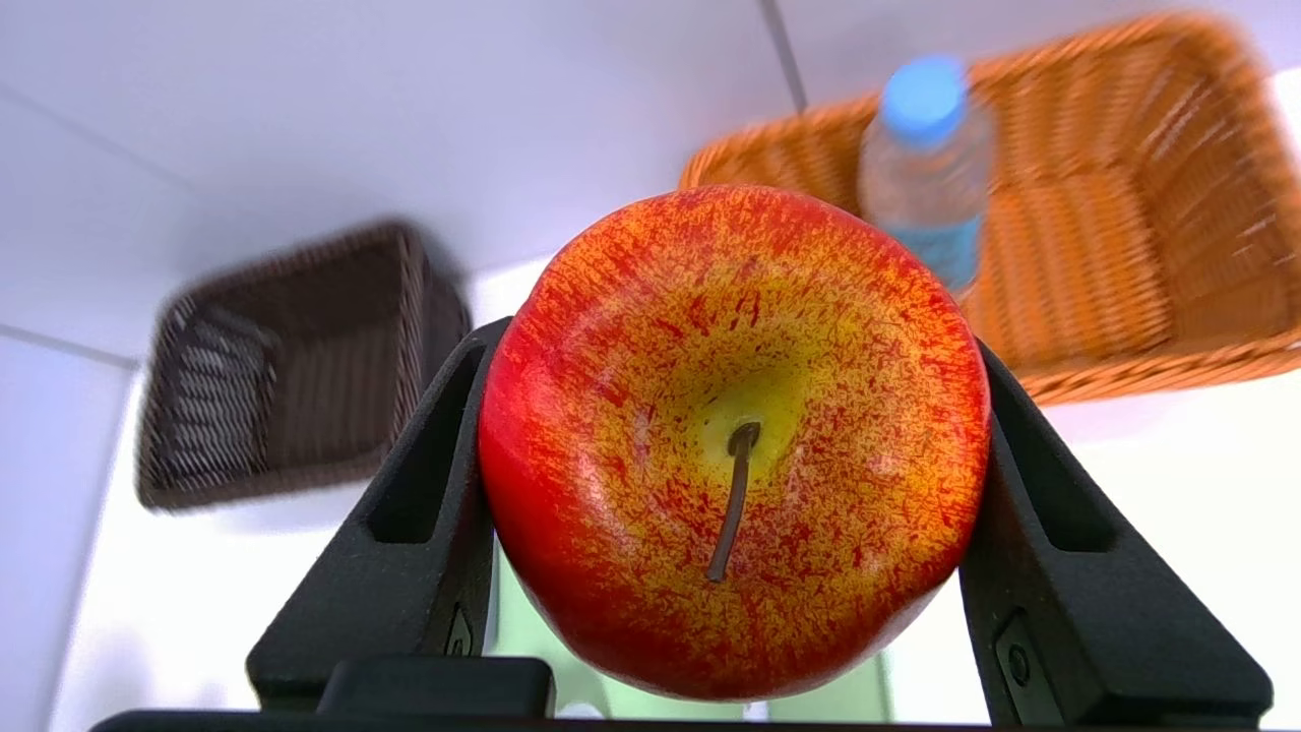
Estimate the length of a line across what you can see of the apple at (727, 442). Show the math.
Physical span ≈ 7.0 cm
Opposite edges: (482, 410), (982, 477)
Apparent span = √((982 - 482)² + (477 - 410)²) = 504 px
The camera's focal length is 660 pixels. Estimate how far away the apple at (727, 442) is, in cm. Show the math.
Depth = focal length × physical span / apparent span = 660 × 7.0 / 504 = 9.2 cm
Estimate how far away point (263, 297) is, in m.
0.609
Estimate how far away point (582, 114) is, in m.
0.413
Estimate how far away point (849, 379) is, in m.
0.089
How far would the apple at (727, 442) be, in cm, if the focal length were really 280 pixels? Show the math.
Depth = focal length × physical span / apparent span = 280 × 7.0 / 504 = 3.9 cm
